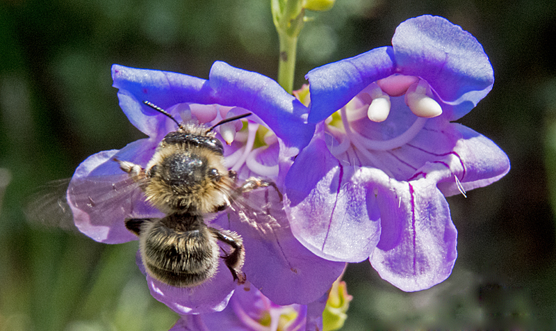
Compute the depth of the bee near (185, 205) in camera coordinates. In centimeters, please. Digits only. 6.4
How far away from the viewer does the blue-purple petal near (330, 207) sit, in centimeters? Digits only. 6.2
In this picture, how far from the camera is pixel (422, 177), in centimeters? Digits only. 6.5
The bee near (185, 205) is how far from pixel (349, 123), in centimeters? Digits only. 1.7
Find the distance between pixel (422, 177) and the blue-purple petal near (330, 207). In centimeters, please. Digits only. 0.9
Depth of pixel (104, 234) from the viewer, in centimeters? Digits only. 6.7
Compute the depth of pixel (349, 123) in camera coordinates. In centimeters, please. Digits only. 7.0
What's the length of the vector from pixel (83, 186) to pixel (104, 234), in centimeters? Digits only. 0.5
